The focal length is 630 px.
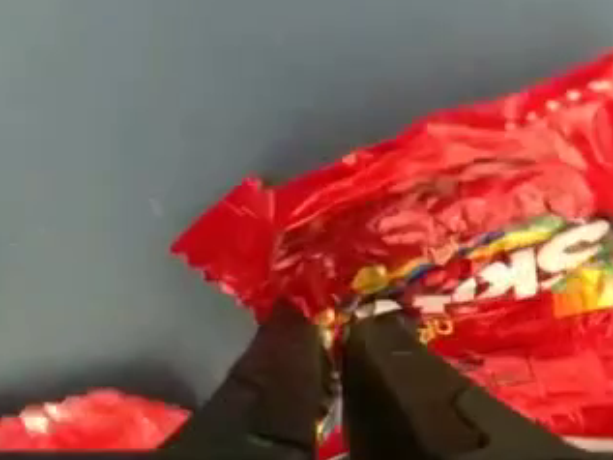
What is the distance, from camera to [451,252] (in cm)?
9.9

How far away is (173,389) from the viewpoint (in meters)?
0.112

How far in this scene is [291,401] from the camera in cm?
6.8

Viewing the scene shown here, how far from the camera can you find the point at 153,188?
91mm

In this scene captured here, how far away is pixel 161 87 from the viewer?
0.276 ft

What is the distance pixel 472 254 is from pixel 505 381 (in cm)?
2.5

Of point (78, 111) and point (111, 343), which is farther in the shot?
point (111, 343)

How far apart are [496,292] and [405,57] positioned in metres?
0.042

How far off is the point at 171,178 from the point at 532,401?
7.1 centimetres

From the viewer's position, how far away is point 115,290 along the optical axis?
100 millimetres

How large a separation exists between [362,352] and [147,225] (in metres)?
0.037

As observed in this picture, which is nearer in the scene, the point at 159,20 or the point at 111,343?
the point at 159,20

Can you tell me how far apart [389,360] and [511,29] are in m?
0.047

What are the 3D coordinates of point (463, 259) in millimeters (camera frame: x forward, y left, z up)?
(100, -24, -5)

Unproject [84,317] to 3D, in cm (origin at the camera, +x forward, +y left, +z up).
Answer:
(10.2, 3.7, -1.4)

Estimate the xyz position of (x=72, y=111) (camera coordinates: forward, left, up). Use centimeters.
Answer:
(8.5, 3.2, 1.6)

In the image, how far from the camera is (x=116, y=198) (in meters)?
0.092

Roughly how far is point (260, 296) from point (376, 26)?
0.044 meters

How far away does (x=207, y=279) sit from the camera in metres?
0.098

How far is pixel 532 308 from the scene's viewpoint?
10.5 centimetres
